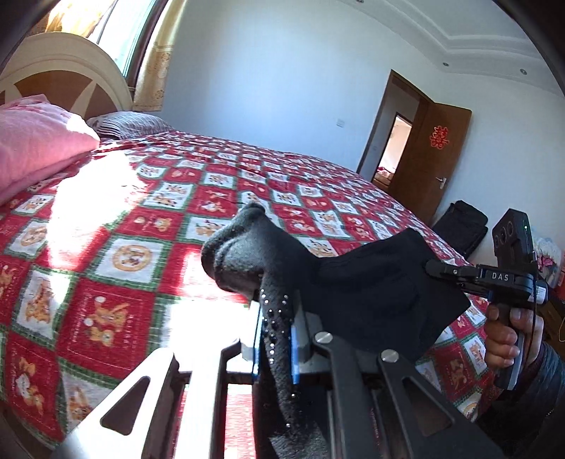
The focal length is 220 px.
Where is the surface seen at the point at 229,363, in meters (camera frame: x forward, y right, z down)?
(0.071, -0.018, 0.046)

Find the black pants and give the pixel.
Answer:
[371, 293]

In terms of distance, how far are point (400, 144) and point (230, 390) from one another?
17.543ft

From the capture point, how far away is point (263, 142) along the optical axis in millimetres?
2199

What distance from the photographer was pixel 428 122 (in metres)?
2.128

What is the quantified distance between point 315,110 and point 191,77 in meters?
1.402

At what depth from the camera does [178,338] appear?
6.54 inches

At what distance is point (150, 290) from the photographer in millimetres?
195

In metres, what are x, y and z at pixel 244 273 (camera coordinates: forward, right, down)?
(0.123, -0.018, 0.019)

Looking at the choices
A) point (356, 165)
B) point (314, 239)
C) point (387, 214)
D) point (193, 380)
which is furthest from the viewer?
point (356, 165)

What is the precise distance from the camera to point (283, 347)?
0.280 ft

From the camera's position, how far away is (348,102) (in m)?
2.061

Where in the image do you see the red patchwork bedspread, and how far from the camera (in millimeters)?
(148, 247), 246 millimeters

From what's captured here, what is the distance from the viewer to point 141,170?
0.468 metres

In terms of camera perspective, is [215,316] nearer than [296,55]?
Yes

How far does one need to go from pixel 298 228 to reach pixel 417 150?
3.019 m

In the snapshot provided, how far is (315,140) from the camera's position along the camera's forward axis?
2283mm

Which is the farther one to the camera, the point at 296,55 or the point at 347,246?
the point at 296,55

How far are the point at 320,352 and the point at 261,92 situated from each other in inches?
95.50
